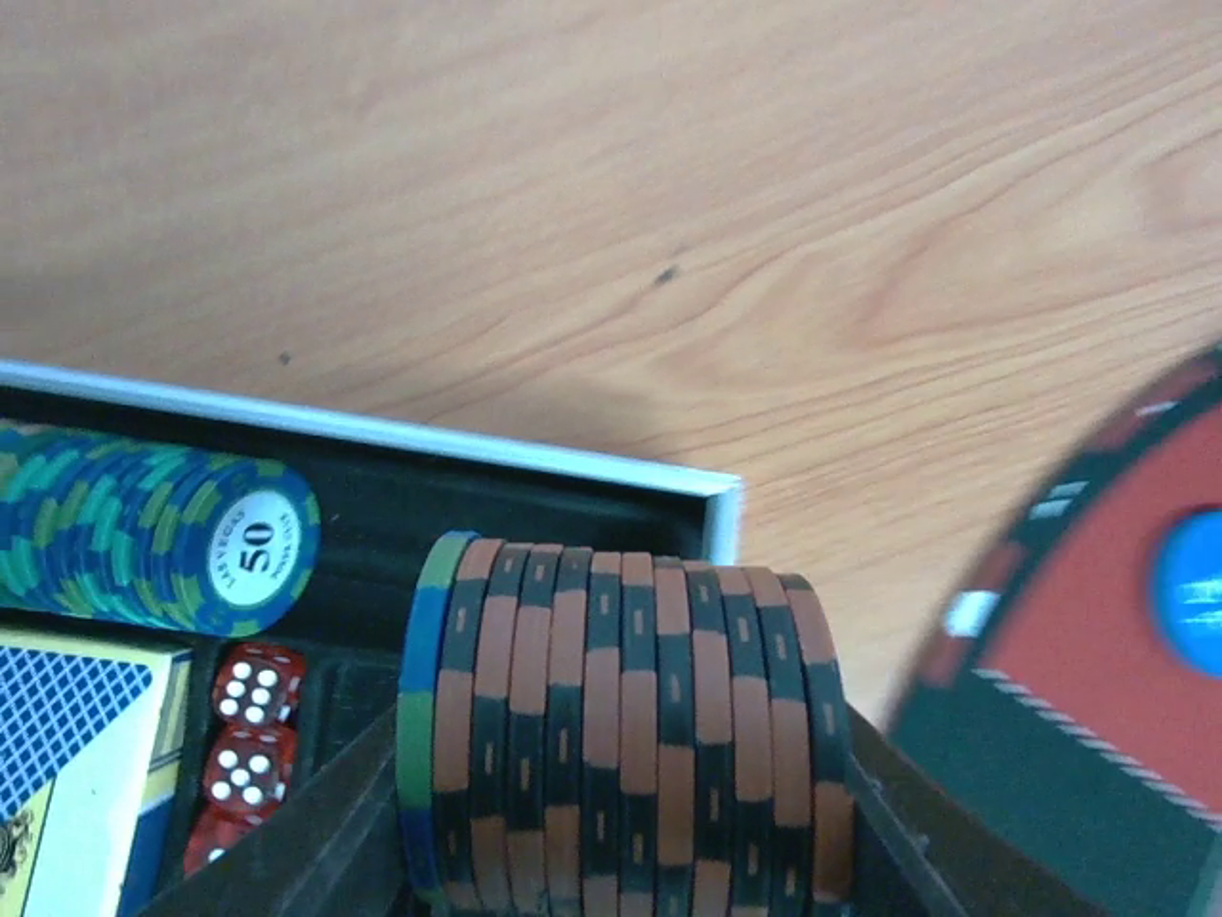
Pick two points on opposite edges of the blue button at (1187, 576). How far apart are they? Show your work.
Physical size ≈ 4.1 cm
Endpoints: (1187, 520), (1187, 661)
Apparent size = 661 − 520 = 141 px
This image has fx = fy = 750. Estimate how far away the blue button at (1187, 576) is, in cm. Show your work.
Distance = focal length × physical size ÷ apparent size = 750 × 4.1 ÷ 141 = 21.8 cm
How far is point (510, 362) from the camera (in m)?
0.20
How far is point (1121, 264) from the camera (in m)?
0.23
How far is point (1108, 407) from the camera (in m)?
0.22
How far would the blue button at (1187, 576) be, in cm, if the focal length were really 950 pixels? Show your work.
Distance = focal length × physical size ÷ apparent size = 950 × 4.1 ÷ 141 = 27.6 cm
